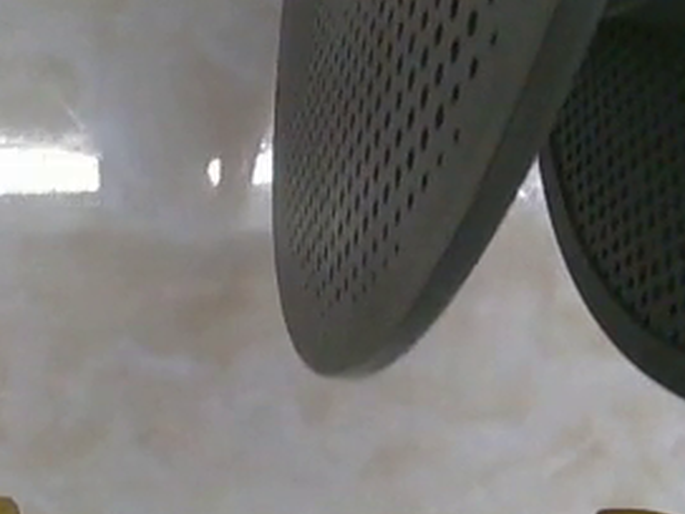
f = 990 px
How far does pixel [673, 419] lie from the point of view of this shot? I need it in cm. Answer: Approximately 27.8 cm.
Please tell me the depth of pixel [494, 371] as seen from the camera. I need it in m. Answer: Approximately 0.267 m.
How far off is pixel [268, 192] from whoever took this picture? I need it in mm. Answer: Approximately 250 mm.
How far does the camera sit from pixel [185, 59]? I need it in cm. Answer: Approximately 24.2 cm.
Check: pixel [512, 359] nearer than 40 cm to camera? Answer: Yes.
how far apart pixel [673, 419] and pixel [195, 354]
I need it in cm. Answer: Approximately 13.2 cm.
